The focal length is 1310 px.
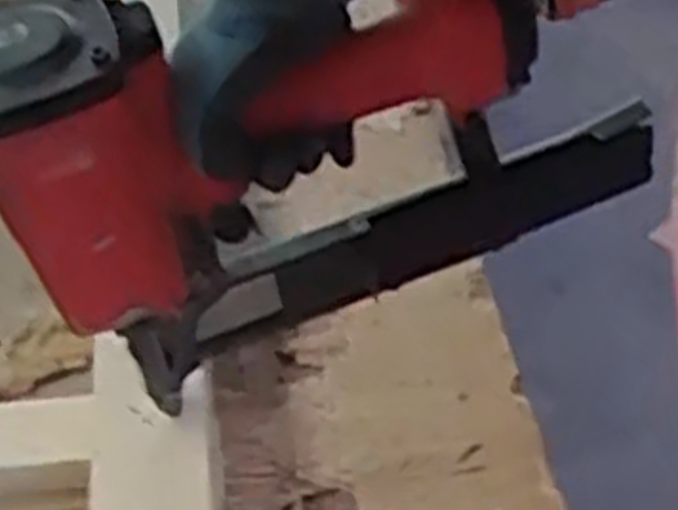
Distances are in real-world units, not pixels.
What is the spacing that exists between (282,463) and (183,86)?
271mm

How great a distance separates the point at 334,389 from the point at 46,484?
0.195 meters

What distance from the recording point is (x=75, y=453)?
0.704 metres

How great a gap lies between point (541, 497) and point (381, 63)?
0.873 feet

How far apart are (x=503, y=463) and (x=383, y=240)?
15.9 cm

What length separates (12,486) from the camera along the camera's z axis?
69.8 centimetres

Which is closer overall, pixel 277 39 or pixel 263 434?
pixel 277 39

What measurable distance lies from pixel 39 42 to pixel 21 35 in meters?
0.012

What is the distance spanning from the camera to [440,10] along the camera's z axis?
1.988 feet

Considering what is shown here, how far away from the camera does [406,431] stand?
77.2 centimetres

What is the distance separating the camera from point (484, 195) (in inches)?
27.61

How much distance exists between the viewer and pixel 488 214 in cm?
70.3

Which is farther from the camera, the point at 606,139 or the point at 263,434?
the point at 263,434

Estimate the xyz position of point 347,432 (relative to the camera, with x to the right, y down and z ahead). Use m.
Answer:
(0.005, 0.106, 0.775)

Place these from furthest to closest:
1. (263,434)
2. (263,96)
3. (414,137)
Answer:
(414,137), (263,434), (263,96)

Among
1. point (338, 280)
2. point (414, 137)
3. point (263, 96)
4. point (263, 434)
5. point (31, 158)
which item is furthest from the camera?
point (414, 137)

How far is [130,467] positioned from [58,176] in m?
0.214

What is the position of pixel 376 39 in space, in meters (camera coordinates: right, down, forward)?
(0.017, -0.099, 0.607)

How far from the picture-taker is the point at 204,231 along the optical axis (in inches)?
24.86

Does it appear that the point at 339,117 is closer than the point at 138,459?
Yes

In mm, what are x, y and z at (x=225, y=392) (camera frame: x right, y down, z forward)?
(-72, 87, 824)

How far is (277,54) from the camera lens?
0.580m

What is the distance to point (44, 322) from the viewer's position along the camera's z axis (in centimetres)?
87.4
